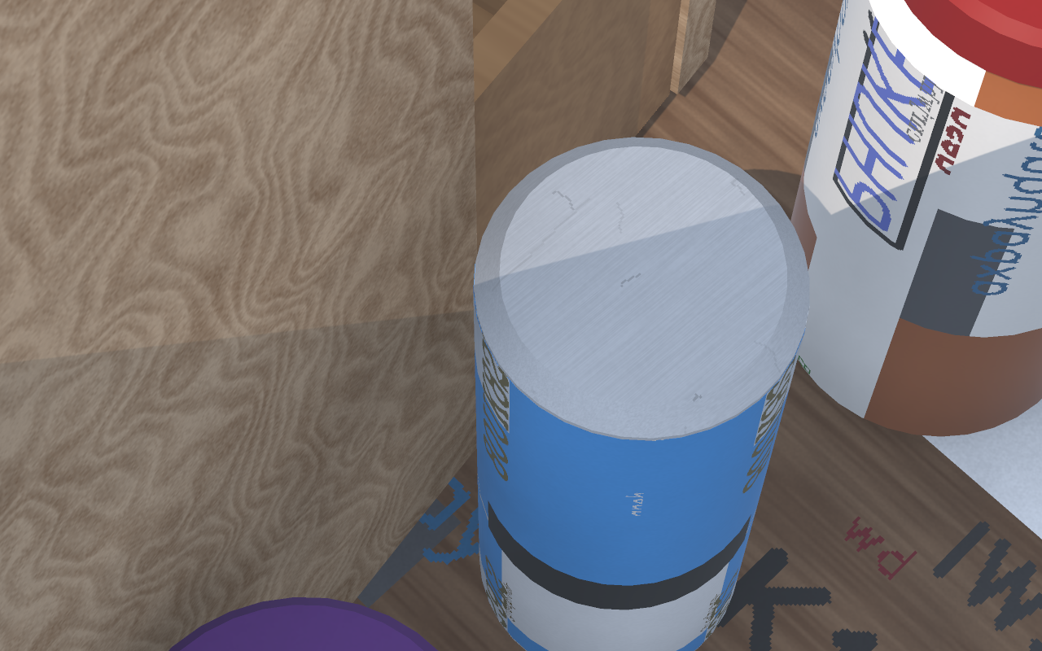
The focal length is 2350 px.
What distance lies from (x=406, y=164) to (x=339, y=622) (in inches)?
2.98

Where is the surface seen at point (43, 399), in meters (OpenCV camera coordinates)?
(-0.060, 0.009, 0.297)

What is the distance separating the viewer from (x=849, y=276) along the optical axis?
1.487 ft

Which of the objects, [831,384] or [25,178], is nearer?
[25,178]

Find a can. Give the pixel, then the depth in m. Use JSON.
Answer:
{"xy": [628, 391], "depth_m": 0.358}

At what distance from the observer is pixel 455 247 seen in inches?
16.04

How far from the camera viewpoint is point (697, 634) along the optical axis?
0.47 m

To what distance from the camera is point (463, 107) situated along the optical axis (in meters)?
0.37

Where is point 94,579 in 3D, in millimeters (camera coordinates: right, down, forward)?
(-63, 38, 349)

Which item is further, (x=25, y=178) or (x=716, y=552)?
(x=716, y=552)

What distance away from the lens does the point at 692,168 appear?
0.38 m

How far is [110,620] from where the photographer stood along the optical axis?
1.196 feet

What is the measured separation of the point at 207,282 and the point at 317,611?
8.0cm

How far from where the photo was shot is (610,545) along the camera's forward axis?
1.320 feet

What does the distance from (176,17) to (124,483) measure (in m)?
0.09

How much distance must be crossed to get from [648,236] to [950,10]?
5.9 cm

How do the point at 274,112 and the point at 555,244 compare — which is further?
the point at 555,244

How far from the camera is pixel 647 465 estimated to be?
369 millimetres
